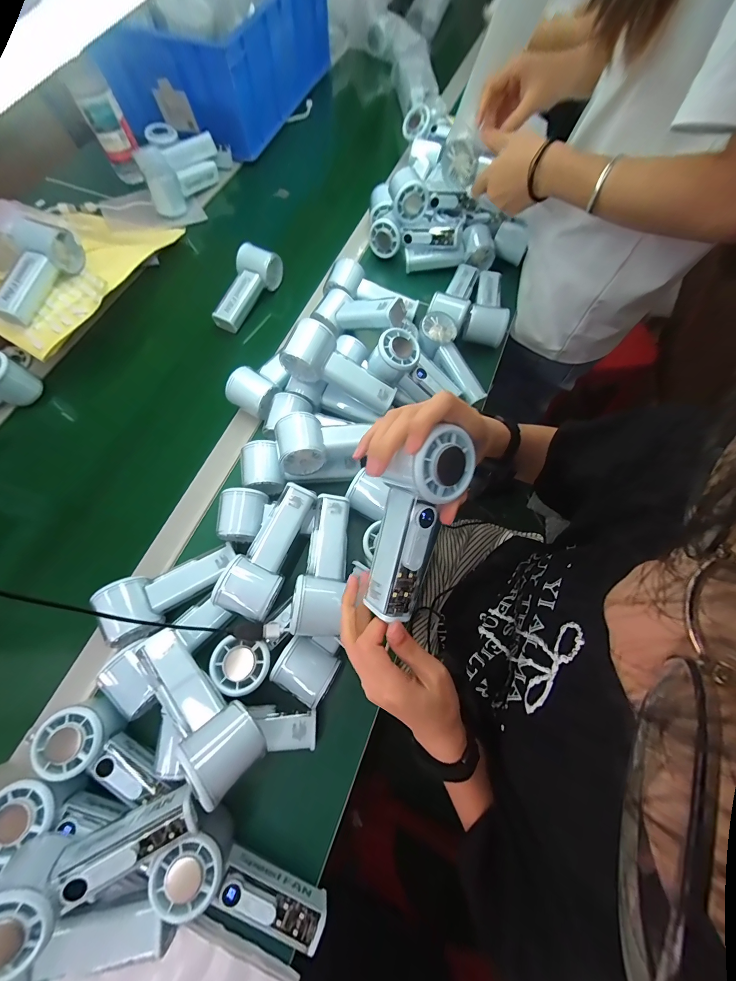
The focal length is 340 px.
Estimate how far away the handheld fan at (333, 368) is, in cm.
44.8
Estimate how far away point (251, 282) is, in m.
0.541
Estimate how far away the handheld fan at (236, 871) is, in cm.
30.6
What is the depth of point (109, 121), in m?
0.616
